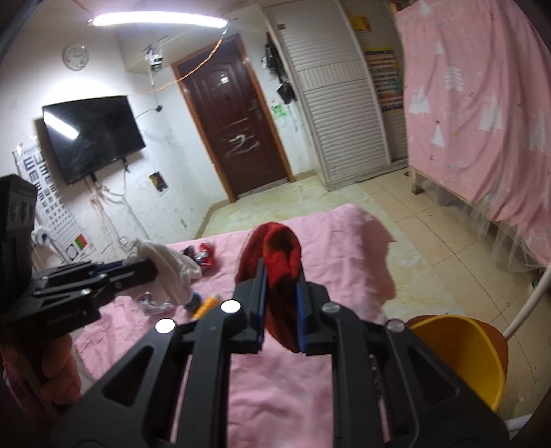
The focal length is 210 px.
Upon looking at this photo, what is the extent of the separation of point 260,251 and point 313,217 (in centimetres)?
26.7

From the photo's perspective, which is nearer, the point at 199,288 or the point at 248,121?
the point at 199,288

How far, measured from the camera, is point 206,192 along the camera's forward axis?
107.37 inches

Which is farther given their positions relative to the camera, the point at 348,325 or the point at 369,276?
the point at 369,276

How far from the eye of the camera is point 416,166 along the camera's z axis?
1363 millimetres

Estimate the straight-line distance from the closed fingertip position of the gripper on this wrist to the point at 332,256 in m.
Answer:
0.161

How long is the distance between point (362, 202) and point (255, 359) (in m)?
1.774

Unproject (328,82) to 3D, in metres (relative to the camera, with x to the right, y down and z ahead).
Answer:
(0.448, -1.232, 1.618)

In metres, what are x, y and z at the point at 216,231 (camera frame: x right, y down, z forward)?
(-0.683, 0.159, 2.250)

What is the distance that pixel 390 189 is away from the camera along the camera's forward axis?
1766 millimetres

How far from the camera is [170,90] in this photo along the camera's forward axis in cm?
202.9

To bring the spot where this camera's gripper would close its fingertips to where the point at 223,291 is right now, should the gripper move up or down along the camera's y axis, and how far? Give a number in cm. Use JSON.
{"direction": "down", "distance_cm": 7.6}

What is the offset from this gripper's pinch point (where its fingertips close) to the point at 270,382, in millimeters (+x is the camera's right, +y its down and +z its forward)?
(-9, 124, 32)

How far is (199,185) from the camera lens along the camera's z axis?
2659 millimetres

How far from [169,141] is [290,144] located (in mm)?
1460

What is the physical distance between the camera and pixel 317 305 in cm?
8.3

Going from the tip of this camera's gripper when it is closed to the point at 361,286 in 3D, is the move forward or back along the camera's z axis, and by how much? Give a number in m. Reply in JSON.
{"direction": "forward", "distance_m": 0.095}

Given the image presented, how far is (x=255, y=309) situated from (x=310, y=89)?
199.0cm

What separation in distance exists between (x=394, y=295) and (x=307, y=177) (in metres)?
2.350

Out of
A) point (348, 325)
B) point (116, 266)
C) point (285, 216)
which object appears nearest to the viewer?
point (348, 325)

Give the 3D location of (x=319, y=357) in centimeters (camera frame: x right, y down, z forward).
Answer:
(3.7, 13.0, 16.3)

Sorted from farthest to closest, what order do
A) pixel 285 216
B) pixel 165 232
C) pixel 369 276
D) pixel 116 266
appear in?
1. pixel 285 216
2. pixel 165 232
3. pixel 369 276
4. pixel 116 266

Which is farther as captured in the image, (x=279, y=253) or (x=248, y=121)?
(x=248, y=121)

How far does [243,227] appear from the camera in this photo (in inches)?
83.30

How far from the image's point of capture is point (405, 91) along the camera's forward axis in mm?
1177

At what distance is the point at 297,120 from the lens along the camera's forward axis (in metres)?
2.119

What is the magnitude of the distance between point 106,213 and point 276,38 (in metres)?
1.942
